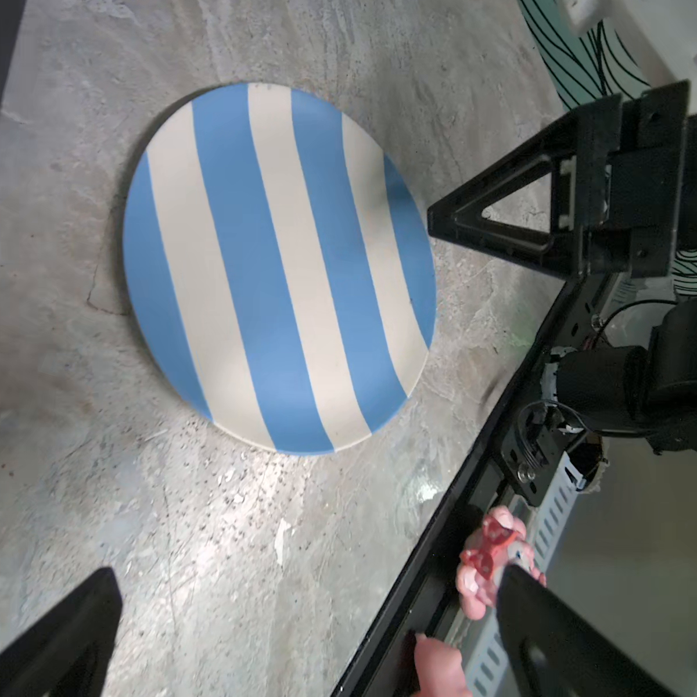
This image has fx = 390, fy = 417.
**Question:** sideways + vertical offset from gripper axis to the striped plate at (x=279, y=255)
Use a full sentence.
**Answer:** Getting the TCP in line with the striped plate at (x=279, y=255) takes 0.015 metres left and 0.035 metres up.

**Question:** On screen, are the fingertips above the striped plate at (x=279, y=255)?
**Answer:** No.

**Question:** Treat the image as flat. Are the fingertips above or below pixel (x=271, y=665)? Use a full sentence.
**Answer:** In the image, the fingertips are above pixel (x=271, y=665).

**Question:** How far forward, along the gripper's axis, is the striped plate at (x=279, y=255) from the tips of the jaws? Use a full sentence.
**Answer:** Counting only the direction the gripper points, the striped plate at (x=279, y=255) is ahead of the jaw tips by 0.172 metres.

